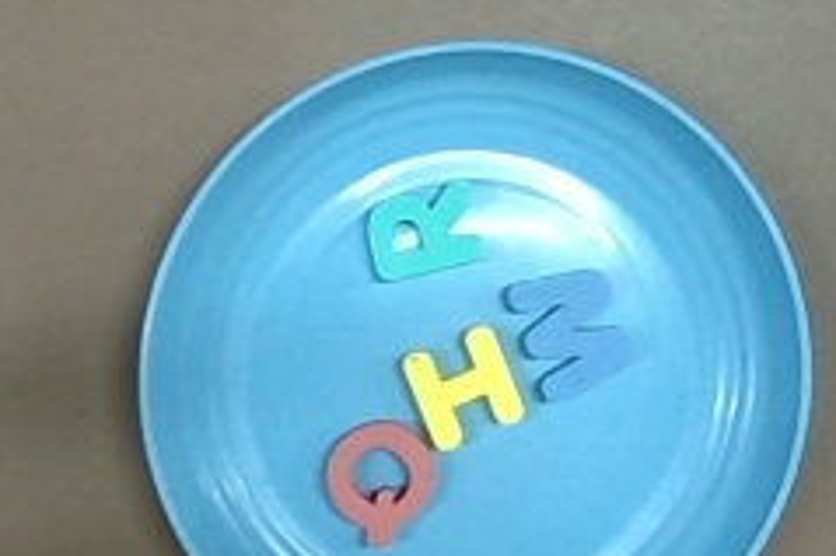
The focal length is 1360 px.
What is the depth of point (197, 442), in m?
0.404
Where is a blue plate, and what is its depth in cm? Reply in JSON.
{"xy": [477, 333], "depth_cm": 41.1}
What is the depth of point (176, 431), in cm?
40.1
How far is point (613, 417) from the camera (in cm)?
41.9
